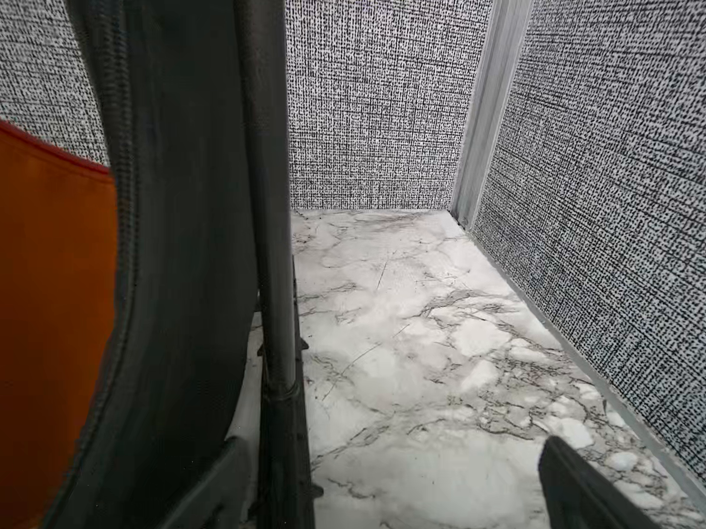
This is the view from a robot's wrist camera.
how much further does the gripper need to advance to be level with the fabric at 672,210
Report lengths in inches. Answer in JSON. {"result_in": 8.0}
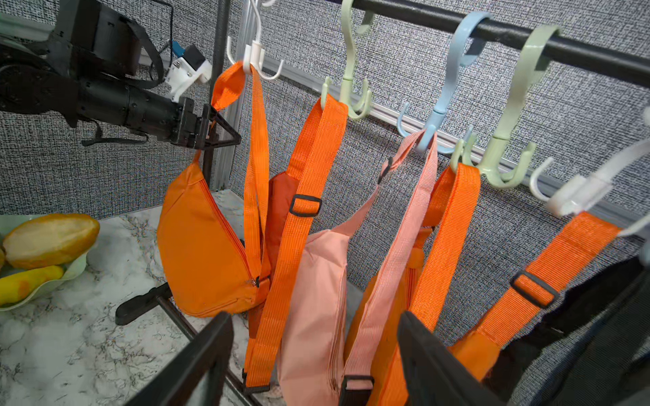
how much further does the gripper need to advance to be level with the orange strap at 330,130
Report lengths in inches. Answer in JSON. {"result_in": 9.4}
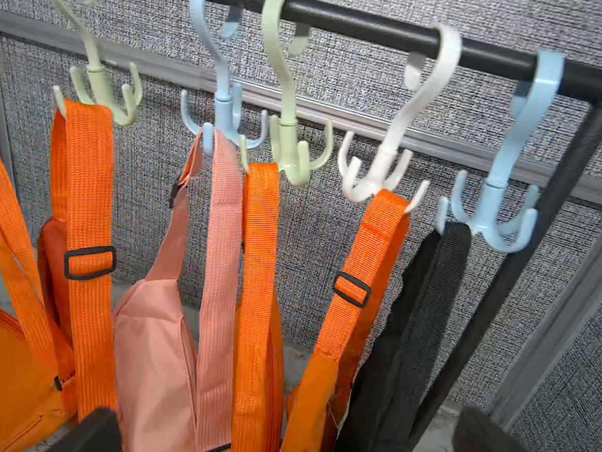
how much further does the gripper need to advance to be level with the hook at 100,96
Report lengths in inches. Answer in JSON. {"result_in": 10.6}
